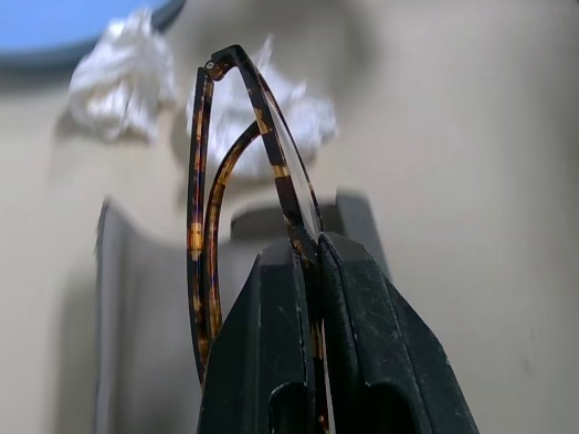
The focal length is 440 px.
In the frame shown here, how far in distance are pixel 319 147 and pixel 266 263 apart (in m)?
0.138

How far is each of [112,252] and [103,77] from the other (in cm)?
9.2

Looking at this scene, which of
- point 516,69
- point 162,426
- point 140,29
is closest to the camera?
point 162,426

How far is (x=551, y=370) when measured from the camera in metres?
0.160

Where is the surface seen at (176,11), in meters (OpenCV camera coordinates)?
(-0.070, -0.126, 0.261)

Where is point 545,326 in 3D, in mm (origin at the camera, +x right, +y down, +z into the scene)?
(96, 41, 168)

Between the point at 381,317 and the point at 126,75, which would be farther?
the point at 126,75

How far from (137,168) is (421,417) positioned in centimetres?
17.9

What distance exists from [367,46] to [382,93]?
0.036 m

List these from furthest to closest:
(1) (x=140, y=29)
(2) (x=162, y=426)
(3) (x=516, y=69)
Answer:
(3) (x=516, y=69)
(1) (x=140, y=29)
(2) (x=162, y=426)

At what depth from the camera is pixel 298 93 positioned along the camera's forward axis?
225mm

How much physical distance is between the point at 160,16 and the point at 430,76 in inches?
5.94

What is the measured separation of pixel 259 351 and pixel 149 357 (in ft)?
0.361

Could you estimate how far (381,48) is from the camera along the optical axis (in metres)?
0.245

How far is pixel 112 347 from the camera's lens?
0.491 feet

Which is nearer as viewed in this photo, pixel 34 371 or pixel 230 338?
pixel 230 338

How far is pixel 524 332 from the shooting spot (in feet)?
0.548

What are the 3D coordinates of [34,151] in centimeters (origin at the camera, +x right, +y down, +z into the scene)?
(-12.7, -3.2, 20.8)

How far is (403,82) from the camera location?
23.2 centimetres

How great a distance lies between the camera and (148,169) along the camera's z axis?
0.203m

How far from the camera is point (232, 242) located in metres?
0.179

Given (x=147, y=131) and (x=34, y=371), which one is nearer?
(x=34, y=371)

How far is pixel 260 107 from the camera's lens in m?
0.105
